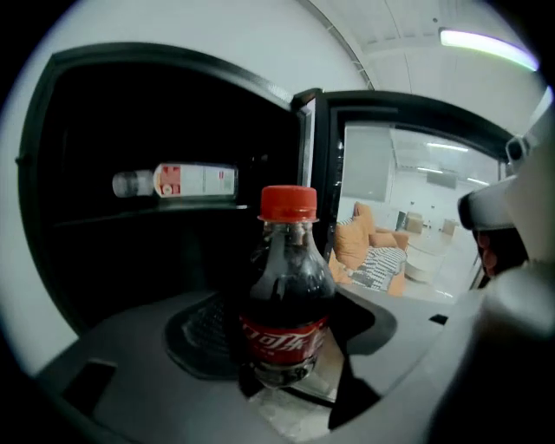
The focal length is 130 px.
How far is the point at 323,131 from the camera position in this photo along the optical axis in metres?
0.155

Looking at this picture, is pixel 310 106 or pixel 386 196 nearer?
pixel 386 196

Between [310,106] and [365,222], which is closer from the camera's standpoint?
[310,106]

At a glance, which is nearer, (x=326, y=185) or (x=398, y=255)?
(x=326, y=185)

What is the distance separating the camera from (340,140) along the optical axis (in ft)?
0.529

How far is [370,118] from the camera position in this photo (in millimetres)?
132

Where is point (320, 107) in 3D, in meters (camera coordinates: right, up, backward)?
(0.059, 0.161, -0.147)

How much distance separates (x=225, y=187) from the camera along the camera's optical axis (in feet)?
0.639

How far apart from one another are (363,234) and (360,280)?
52.6 cm

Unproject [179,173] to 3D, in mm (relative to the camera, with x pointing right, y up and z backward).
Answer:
(-141, 66, -154)

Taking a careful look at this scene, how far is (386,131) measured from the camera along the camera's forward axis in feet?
0.444

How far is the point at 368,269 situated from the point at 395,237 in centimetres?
80.3

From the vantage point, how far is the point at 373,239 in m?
1.162

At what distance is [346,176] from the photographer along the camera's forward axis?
0.596 feet

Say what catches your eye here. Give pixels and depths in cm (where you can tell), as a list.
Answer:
- cola [285,298]
- clear bottle [178,180]
- fridge [165,62]
- door [323,165]: 16.4 cm

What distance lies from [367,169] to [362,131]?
6.0 centimetres

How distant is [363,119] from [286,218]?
194mm

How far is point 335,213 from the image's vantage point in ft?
0.600
